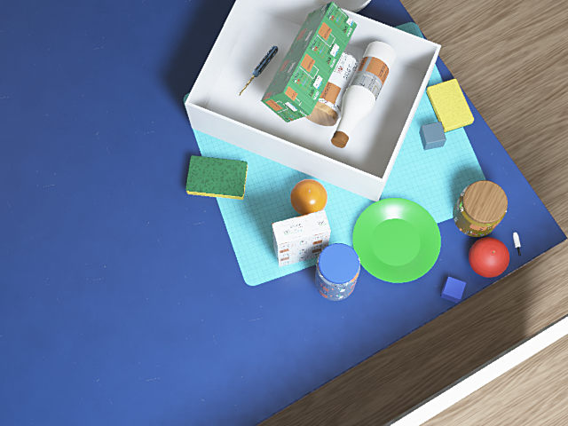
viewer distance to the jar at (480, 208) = 1.59 m
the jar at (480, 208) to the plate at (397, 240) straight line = 0.17 m
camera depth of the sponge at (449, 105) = 1.73 m
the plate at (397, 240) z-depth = 1.67 m
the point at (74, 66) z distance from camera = 1.79 m
